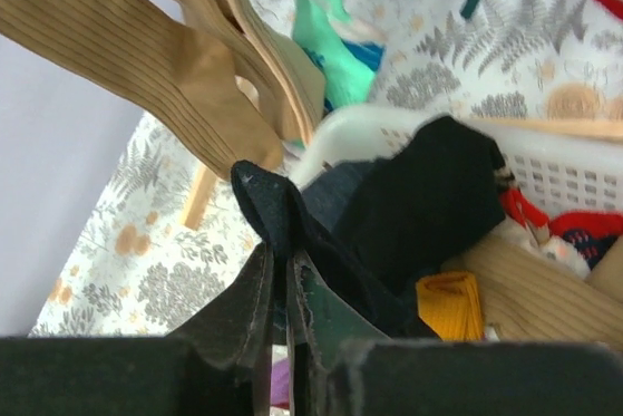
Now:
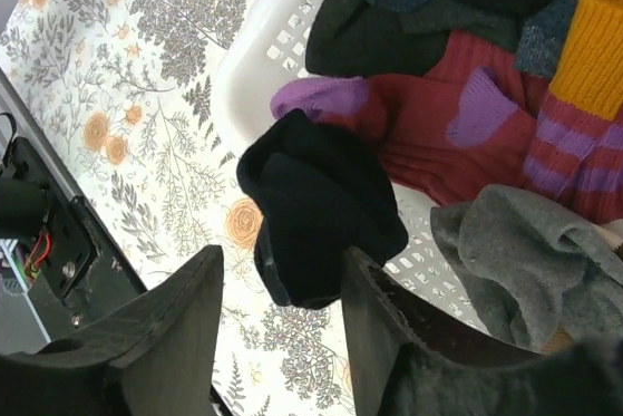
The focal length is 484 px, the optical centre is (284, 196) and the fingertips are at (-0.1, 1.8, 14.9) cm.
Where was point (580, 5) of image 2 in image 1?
[417, 290]
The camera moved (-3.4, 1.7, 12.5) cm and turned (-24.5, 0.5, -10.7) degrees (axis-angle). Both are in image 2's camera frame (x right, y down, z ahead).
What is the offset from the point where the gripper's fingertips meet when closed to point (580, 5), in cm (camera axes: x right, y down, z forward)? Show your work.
Same point in image 1: (417, 290)
Lens distortion: small
Without the rotation = (417, 290) rotated by (24.5, -0.5, 10.7) degrees = (412, 104)
Shift in x = 412 - 580 = -168 px
Pixels from centre = 412 - 284 = 128 px
Depth = (focal length * move right - pixels from centre * move ahead) / shift = (484 * (-3.4) - 128 * 12.5) / (-168) = (-1645.6 - 1600) / (-168) = -3245.6 / (-168) = 19.3 cm
Right of the camera ≈ 12.0 cm
Down from the camera ≈ -7.7 cm
From the fingertips = (right, down, depth) - fingertips = (12.0, -7.7, 19.3) - (-0.1, 1.8, 14.9) = (12.1, -9.5, 4.4) cm
If I closed now, would that point be between the fingertips? no
